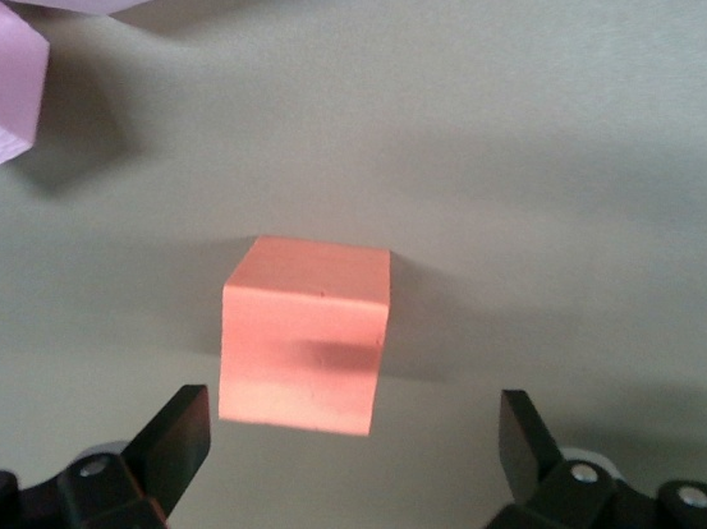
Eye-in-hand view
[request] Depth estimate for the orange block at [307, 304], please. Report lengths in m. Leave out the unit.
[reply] 0.182
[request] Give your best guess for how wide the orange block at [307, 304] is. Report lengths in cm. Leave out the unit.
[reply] 6.0
